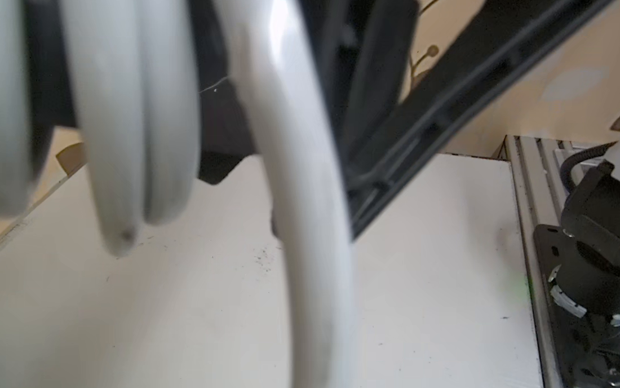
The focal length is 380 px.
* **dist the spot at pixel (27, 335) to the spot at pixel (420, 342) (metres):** 0.44
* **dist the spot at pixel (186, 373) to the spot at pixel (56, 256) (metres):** 0.27
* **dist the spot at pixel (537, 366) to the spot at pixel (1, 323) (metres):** 0.58
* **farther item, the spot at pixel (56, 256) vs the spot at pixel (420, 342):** spot at pixel (56, 256)
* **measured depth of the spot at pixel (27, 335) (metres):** 0.39
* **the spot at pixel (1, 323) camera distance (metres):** 0.40
